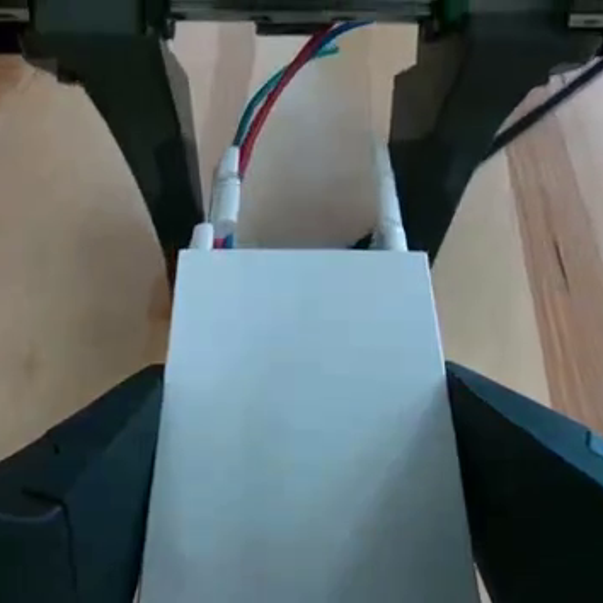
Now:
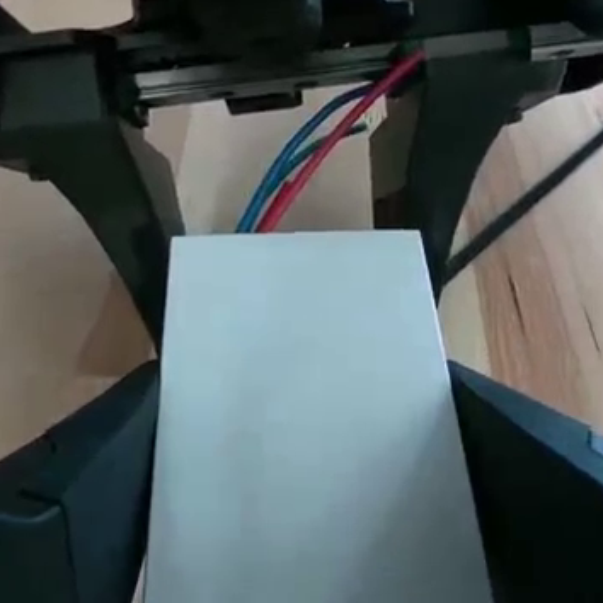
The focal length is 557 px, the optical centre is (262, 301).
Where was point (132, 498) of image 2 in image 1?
on the gripper
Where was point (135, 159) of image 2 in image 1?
moved
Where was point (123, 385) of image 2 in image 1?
on the gripper
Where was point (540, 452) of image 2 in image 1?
on the gripper
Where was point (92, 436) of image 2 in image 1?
on the gripper
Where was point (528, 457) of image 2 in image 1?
on the gripper
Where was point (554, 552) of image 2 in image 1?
on the gripper
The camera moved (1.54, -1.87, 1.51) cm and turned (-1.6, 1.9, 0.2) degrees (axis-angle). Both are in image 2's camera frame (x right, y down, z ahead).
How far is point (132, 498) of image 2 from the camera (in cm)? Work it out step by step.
In image 1: it moves with the camera, so can't triangulate
Depth by eye ≈ 8.4 cm
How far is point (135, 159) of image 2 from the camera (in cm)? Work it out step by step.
In image 1: it moved, so can't triangulate
Depth by eye ≈ 14.0 cm
